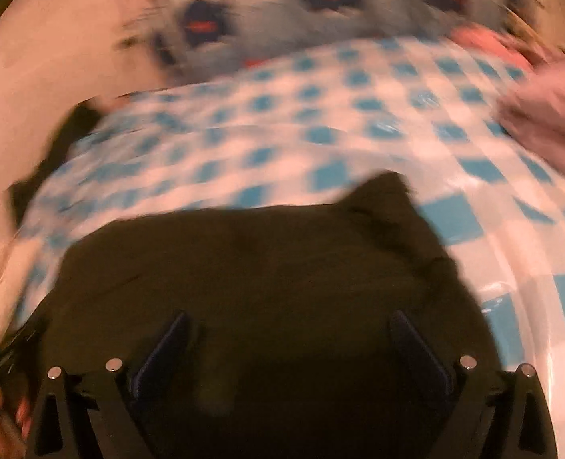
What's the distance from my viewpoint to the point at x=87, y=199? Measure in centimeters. 49.2
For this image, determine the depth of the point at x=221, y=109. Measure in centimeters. 54.3
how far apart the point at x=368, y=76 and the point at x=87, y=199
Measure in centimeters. 77.5
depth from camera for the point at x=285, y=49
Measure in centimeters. 72.7
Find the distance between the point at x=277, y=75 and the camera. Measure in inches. 21.6
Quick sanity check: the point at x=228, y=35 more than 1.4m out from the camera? no
